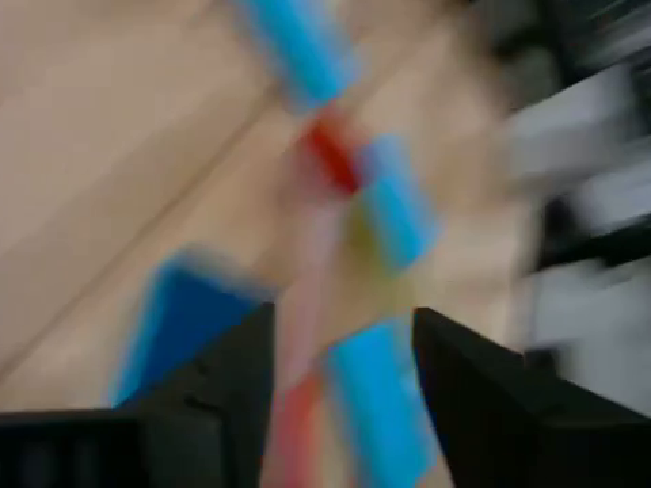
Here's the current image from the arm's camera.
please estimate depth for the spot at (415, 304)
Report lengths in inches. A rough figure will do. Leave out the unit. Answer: 13
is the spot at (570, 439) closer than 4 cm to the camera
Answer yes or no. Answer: no
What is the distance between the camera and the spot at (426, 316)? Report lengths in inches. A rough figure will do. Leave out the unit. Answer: 4
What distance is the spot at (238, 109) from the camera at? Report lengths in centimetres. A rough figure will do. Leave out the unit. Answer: 24
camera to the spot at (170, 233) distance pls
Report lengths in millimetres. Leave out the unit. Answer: 197
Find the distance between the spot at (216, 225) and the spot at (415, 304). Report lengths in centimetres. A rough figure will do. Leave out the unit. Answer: 17
